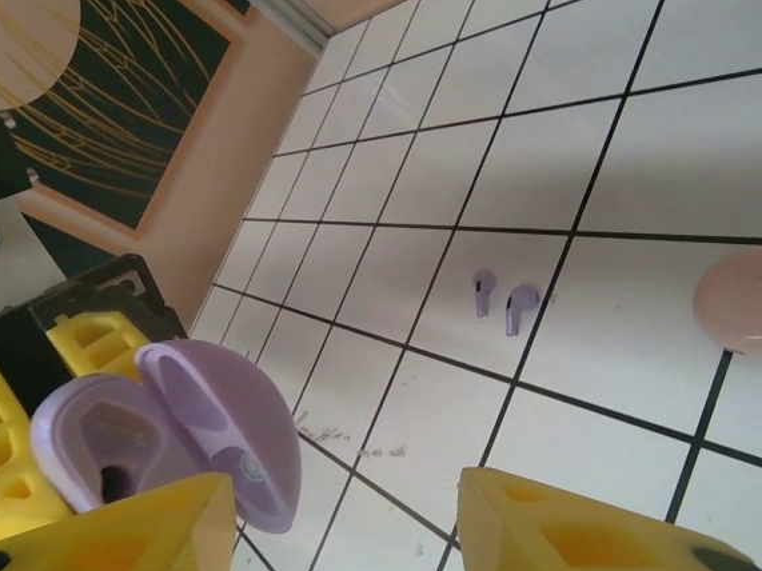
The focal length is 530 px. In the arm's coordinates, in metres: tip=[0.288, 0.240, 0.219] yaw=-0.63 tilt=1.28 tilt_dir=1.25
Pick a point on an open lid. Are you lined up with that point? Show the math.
Open lid: pixel (228, 423)
Spot straight below the gripper: below the picture
Offset right in the picture ≈ -0.018 m
Offset up in the picture ≈ 0.016 m
Picture right, in the arm's axes = (cos(yaw), sin(yaw)) = (cos(-0.63), sin(-0.63)) = (0.808, -0.589)
Picture up, in the arm's axes = (-sin(yaw), cos(yaw)) = (0.589, 0.808)
Move = offset right * picture right + offset up * picture up = -0.018 * (0.808, -0.589) + 0.016 * (0.589, 0.808) = (-0.005, 0.024) m
Target = tip + move = (0.288, 0.240) + (-0.005, 0.024) = (0.283, 0.264) m
Distance to move = sqrt((-0.005)^2 + 0.024^2) = 0.025 m
Lined up (within 0.02 m)? 0.025 >= 0.02, so no
